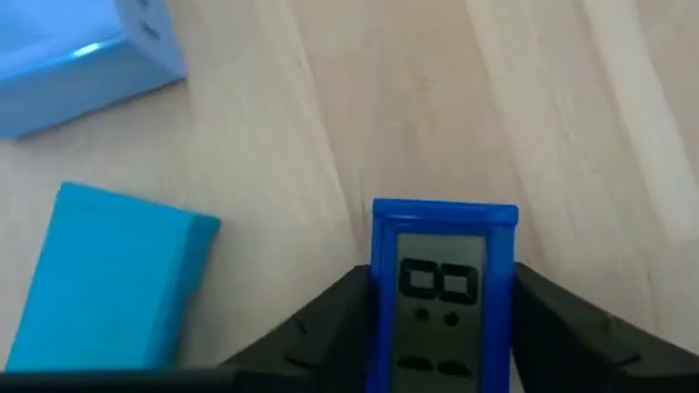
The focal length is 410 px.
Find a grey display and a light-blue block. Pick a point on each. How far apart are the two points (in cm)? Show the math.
Grey display: at (440, 259), depth: about 9.5 cm
Light-blue block: at (128, 245), depth: about 9.3 cm
Offset in the image plane: about 7.1 cm
Depth offset = 9.5 - 9.3 = 0.2 cm
Distance = sqrt(offset in the image plane^2 + depth offset^2) = sqrt(7.1^2 + 0.2^2) = 7.1 cm
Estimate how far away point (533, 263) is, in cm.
10.6
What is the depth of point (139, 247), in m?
0.09
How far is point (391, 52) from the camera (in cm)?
11.0
